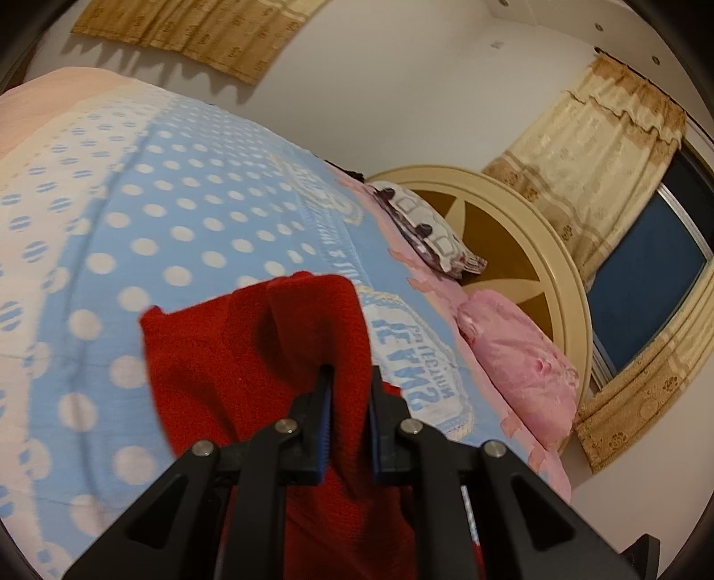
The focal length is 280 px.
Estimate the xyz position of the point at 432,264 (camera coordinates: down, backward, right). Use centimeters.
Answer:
(-15.4, -95.4, 30.4)

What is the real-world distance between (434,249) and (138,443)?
991mm

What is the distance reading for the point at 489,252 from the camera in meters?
1.097

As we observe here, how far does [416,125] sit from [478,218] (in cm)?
91.2

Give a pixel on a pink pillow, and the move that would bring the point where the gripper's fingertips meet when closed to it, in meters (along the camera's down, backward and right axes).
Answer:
[522,357], offset (0.100, -0.481, 0.463)

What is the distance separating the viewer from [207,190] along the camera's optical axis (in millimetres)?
354

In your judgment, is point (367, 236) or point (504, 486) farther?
point (367, 236)

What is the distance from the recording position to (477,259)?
43.32 inches

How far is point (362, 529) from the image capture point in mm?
77

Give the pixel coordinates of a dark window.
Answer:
(647,285)

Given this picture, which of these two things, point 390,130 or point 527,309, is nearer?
point 527,309

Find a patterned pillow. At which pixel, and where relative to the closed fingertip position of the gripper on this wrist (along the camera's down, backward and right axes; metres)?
[424, 223], offset (-0.366, -0.892, 0.301)

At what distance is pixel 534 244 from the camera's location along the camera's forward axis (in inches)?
37.39

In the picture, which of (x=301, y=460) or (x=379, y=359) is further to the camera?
(x=379, y=359)

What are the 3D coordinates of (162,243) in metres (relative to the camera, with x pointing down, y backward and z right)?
(-0.067, -0.236, -0.198)

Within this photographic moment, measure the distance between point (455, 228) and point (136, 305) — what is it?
1319 mm

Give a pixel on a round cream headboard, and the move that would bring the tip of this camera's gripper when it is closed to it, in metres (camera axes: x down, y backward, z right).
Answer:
(526, 250), offset (-0.277, -0.844, 0.766)

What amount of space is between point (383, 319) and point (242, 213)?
0.940ft

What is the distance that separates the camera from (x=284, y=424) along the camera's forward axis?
7.4 cm

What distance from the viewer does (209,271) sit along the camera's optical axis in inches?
10.41

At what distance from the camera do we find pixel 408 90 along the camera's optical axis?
1.618 meters
